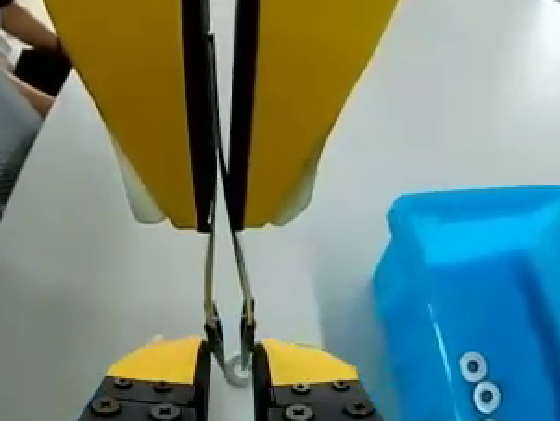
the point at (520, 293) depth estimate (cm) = 19
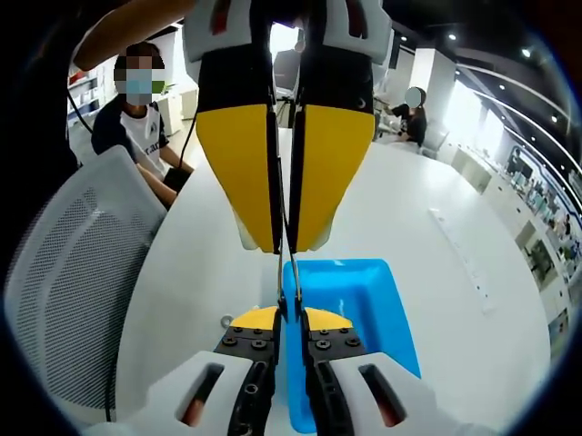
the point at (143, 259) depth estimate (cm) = 23
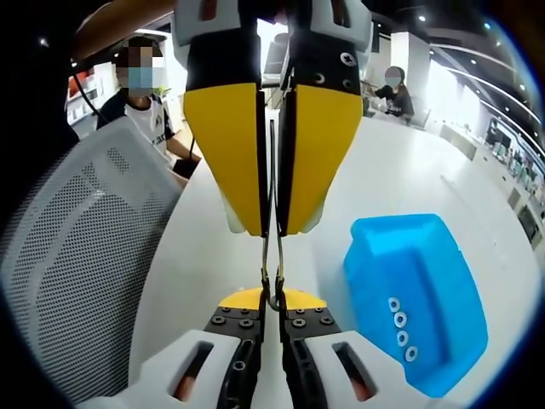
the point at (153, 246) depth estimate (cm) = 20
